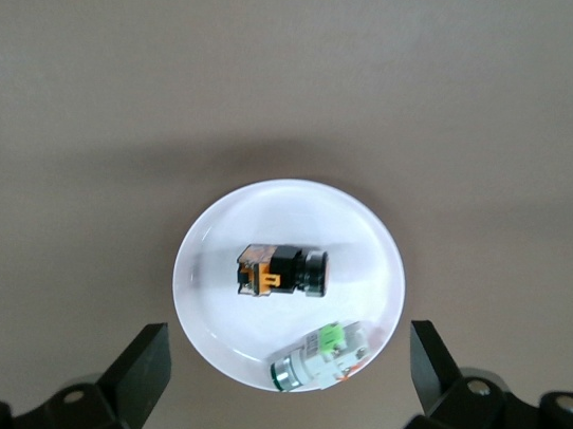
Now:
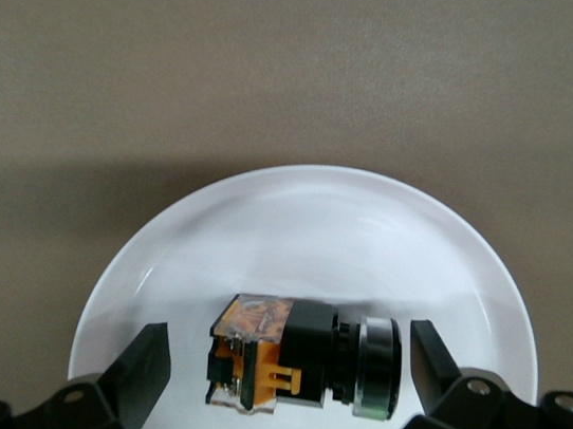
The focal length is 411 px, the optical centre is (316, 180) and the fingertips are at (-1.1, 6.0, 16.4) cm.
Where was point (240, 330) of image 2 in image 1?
[251, 259]
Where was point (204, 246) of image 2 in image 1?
[232, 221]
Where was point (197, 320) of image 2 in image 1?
[230, 257]
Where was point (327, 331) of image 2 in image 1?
[291, 258]
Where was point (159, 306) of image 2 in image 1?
[211, 252]
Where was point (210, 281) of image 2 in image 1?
[236, 238]
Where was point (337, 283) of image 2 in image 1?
[301, 236]
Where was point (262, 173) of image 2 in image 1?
[257, 184]
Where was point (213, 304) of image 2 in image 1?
[238, 249]
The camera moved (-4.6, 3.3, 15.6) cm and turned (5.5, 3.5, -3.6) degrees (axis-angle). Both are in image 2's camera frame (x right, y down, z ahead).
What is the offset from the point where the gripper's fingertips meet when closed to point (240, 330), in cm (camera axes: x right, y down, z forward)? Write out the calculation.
Match in image 1: (251, 259)
Lens distortion: small
Without the rotation = (251, 259) rotated by (-5.5, -3.5, 3.6) degrees = (217, 297)
Disparity in y = 297 - 330 = -33 px
Pixels from centre = 297 - 180 = 117 px
Depth = (focal length * move down - pixels from centre * move ahead) / disparity = (411 * 3.3 - 117 * 15.6) / (-33) = (1356.3 - 1825.2) / (-33) = -468.9 / (-33) = 14.2 cm
Right of the camera = (x - centre x) * depth / focal length = (240 - 316) * 14.2 / 411 = -2.6 cm
Down from the camera = (y - centre y) * depth / focal length = (330 - 180) * 14.2 / 411 = 5.2 cm
From the fingertips = (right, down, depth) - fingertips = (-2.6, 5.2, 14.2) - (-1.1, 6.0, 16.4) = (-1.5, -0.8, -2.2) cm
Would the fingertips close on that exact spot? maybe
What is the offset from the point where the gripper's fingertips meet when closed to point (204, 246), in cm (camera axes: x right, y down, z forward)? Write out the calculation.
Match in image 1: (232, 221)
Lens distortion: small
Without the rotation = (232, 221) rotated by (-5.5, -3.5, 3.6) degrees = (200, 256)
Disparity in y = 256 - 246 = 10 px
Pixels from centre = 256 - 180 = 76 px
Depth = (focal length * move down - pixels from centre * move ahead) / disparity = (411 * 3.3 - 76 * 15.6) / 10 = (1356.3 - 1185.6) / 10 = 170.7 / 10 = 17.1 cm
Right of the camera = (x - centre x) * depth / focal length = (204 - 316) * 17.1 / 411 = -4.7 cm
Down from the camera = (y - centre y) * depth / focal length = (246 - 180) * 17.1 / 411 = 2.7 cm
From the fingertips = (right, down, depth) - fingertips = (-4.7, 2.7, 17.1) - (-1.1, 6.0, 16.4) = (-3.6, -3.3, 0.7) cm
Would the fingertips close on that exact spot? no
